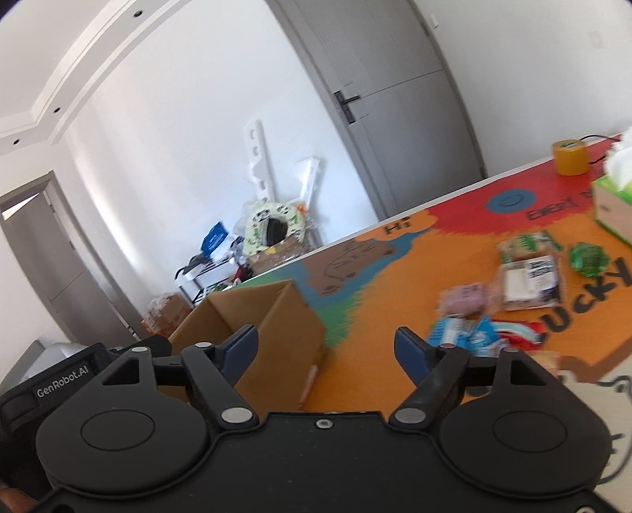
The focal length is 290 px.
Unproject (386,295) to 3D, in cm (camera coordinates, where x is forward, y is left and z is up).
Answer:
(38.1, -8.1, -4.6)

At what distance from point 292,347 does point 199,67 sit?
2.08 meters

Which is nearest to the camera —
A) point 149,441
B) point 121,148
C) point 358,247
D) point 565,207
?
point 149,441

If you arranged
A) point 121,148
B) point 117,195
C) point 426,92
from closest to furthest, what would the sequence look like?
point 426,92
point 121,148
point 117,195

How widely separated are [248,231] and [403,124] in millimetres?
1188

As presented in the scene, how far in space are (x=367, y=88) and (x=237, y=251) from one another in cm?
134.2

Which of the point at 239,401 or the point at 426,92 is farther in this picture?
the point at 426,92

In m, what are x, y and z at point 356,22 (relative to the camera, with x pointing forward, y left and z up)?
(1.408, -0.199, 1.496)

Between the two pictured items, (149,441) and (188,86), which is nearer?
(149,441)

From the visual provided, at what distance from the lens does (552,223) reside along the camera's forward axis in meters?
0.32

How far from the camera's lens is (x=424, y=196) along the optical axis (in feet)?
6.28

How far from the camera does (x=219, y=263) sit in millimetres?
2054

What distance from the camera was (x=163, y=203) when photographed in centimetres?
205.6

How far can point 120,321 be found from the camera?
7.651 feet

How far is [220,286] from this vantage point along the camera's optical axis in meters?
1.96

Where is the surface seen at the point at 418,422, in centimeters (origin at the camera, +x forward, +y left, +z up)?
(5.4, -2.0, -3.5)

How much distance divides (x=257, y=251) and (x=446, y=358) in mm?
1785

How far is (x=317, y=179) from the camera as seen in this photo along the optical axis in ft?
6.27

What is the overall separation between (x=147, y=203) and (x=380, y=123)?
187.8 centimetres

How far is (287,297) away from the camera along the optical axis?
0.952ft

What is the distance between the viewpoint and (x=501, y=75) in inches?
38.56

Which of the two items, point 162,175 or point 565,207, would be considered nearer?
point 565,207

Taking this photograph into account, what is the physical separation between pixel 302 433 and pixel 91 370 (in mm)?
125
